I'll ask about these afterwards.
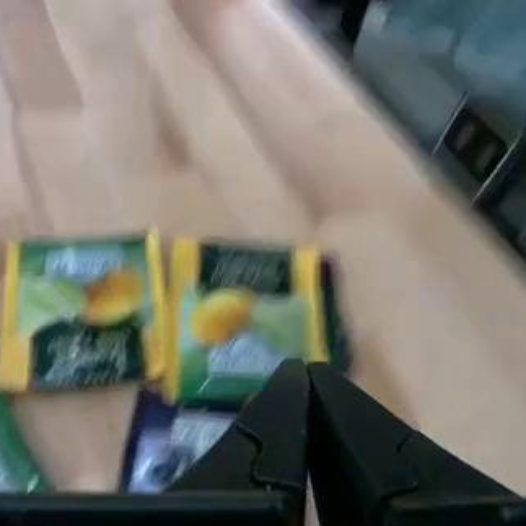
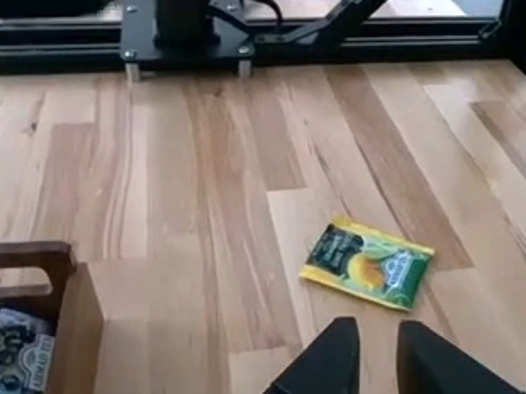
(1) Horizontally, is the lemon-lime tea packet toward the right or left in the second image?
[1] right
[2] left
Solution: 1
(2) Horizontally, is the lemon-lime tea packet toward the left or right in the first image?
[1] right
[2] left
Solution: 2
